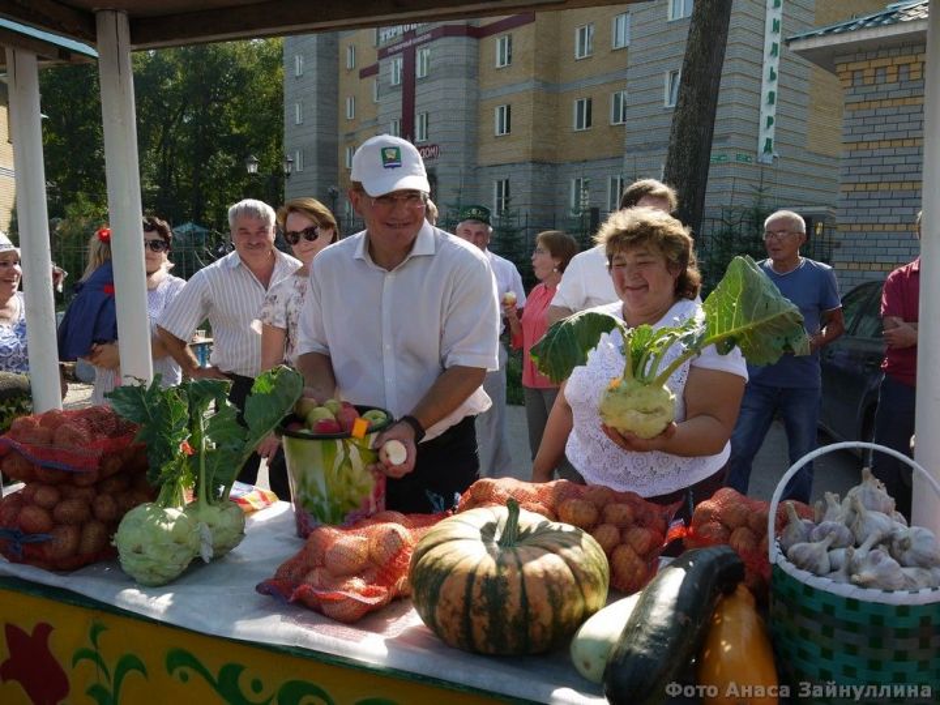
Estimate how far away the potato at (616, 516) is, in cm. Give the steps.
Opposite edges: (602, 515), (633, 515)
Physical span ≈ 7.6 cm
Span in the image = 633 − 602 = 31 px
Focal length ≈ 810 px
Depth = focal length × physical span ÷ span in the image = 810 × 7.6 ÷ 31 = 198.6 cm
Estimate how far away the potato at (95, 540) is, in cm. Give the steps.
Opposite edges: (97, 520), (88, 557)
Physical span ≈ 10.1 cm
Span in the image = √((97 − 88)² + (557 − 520)²) = 38 px
Depth = focal length × physical span ÷ span in the image = 810 × 10.1 ÷ 38 = 215.3 cm
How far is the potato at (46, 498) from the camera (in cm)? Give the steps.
Opposite edges: (33, 496), (60, 496)
Physical span ≈ 7.2 cm
Span in the image = 60 − 33 = 27 px
Depth = focal length × physical span ÷ span in the image = 810 × 7.2 ÷ 27 = 216.0 cm
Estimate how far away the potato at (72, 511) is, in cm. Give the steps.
Opposite edges: (53, 512), (90, 512)
Physical span ≈ 10.0 cm
Span in the image = 90 − 53 = 37 px
Depth = focal length × physical span ÷ span in the image = 810 × 10.0 ÷ 37 = 218.9 cm
